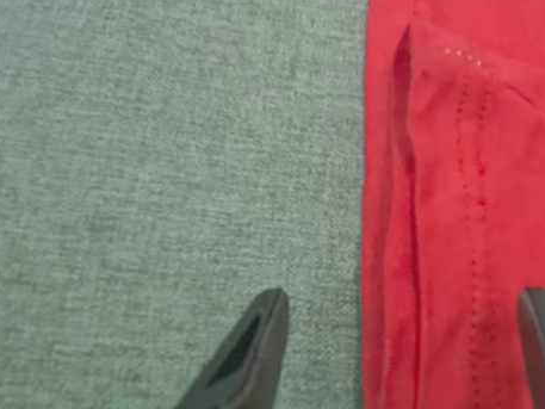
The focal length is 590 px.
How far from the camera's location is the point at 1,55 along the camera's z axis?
0.462ft

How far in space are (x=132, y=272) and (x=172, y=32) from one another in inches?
2.44

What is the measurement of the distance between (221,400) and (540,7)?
140 millimetres

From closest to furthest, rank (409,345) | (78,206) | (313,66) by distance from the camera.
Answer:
(409,345) → (78,206) → (313,66)

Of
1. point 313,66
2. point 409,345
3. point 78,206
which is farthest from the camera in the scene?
point 313,66

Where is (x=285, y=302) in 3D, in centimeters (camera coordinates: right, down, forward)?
(0.2, 1.7, 10.2)

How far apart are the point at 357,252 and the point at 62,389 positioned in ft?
0.191

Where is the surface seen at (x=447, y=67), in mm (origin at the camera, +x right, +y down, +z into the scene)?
(35, -28, 117)

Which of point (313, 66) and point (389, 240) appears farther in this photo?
point (313, 66)

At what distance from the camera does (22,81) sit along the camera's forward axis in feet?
0.449

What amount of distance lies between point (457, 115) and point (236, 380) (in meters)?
0.069

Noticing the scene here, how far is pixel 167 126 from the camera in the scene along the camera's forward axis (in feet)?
0.433

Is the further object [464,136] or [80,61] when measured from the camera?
[80,61]

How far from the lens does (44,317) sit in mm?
111

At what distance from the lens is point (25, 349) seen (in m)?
0.108

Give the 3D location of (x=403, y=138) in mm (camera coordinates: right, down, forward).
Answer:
(27, -14, 120)

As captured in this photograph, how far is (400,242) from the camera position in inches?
4.21

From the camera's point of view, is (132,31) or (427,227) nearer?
(427,227)

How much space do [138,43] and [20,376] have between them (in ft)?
0.253

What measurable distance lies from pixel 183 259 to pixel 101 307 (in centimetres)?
1.6

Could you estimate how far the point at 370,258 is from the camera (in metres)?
0.114

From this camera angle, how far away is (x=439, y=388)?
0.096 meters

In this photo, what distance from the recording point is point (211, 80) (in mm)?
140
